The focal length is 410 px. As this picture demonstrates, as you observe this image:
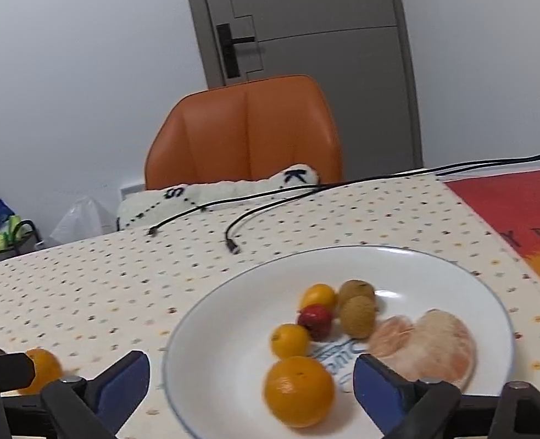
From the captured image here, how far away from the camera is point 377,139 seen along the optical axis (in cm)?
178.8

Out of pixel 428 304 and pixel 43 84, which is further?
pixel 43 84

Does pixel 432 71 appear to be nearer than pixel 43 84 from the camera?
Yes

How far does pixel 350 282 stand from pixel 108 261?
0.333m

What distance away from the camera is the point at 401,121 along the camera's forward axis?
176.1 cm

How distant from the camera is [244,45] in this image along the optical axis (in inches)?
63.56

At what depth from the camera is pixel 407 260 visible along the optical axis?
29.1 centimetres

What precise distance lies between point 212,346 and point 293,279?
85 millimetres

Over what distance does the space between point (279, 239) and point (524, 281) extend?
0.259 meters

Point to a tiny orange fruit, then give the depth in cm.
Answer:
[290, 340], 24.8 cm

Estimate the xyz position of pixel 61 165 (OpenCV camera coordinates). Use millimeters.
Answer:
(-975, -275, 1745)

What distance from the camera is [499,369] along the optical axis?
17.4cm

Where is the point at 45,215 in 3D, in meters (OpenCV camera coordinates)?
(-1.109, -0.040, 1.823)

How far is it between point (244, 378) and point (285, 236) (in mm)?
226

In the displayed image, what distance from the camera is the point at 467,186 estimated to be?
50.1 centimetres

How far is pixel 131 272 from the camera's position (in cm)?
44.4

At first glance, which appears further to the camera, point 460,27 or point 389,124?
point 389,124

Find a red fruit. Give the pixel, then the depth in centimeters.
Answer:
(316, 320), 26.6 centimeters

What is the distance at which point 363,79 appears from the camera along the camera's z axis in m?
1.688

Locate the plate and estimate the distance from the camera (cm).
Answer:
[458,283], 25.3 cm
